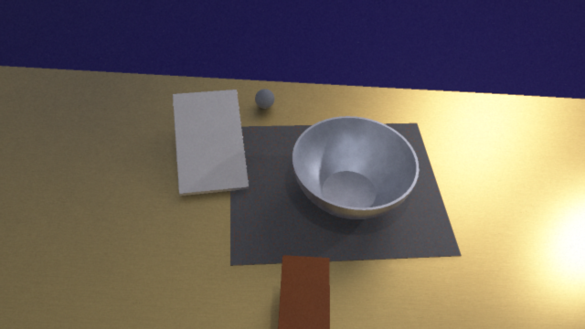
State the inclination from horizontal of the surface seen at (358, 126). 77 degrees
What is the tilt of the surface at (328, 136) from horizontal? 64 degrees
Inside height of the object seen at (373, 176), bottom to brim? 8.4 cm
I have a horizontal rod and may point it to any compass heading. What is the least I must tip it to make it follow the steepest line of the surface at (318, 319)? 0 degrees
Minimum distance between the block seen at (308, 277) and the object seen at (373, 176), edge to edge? 10.2 cm
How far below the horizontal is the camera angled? 48 degrees
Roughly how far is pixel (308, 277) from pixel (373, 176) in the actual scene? 30.6 cm
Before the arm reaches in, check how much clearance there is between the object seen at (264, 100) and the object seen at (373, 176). 15.9 cm
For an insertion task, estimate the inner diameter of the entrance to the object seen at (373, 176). 20.3 cm
